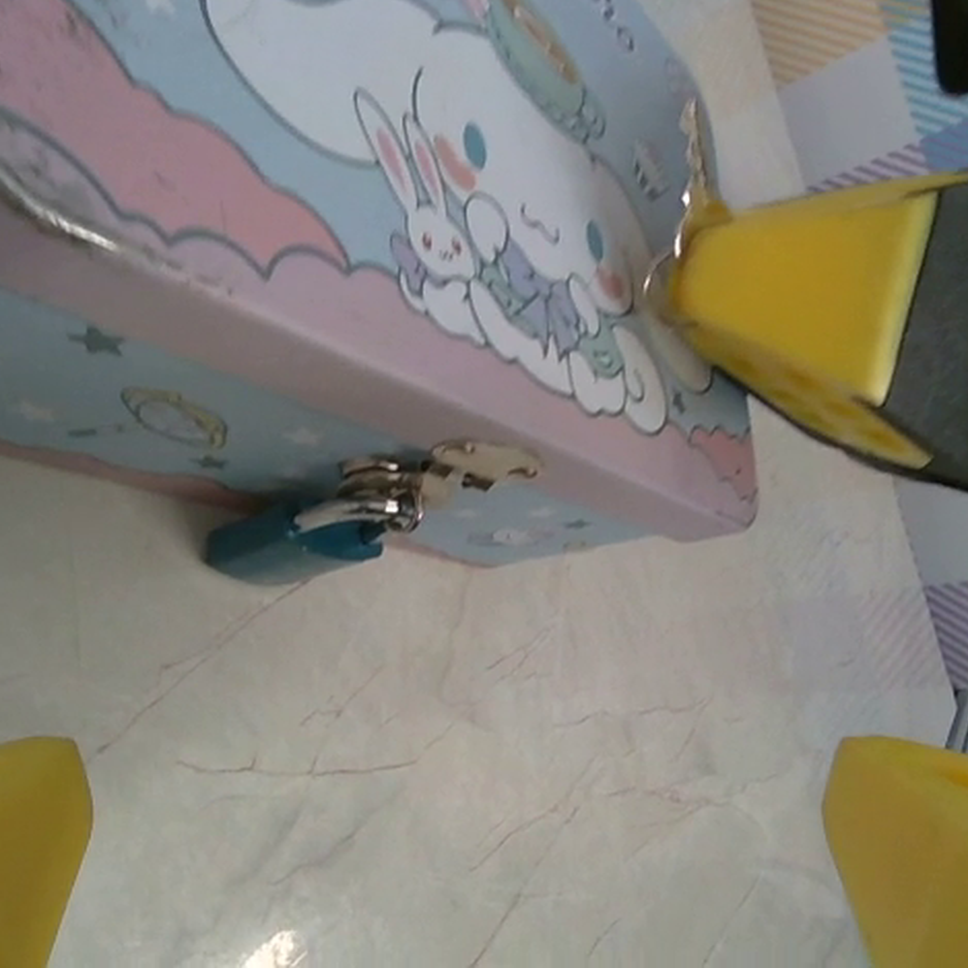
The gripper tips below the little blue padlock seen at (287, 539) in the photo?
Yes.
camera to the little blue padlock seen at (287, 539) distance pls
14.7 cm or so.
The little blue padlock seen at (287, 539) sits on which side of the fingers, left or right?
From what I can see, left.
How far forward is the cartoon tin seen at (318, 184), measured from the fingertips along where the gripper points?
The cartoon tin seen at (318, 184): 3.6 cm.
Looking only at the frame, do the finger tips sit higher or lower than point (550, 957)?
In the frame, the finger tips appear higher than point (550, 957).
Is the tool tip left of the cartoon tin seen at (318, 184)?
no
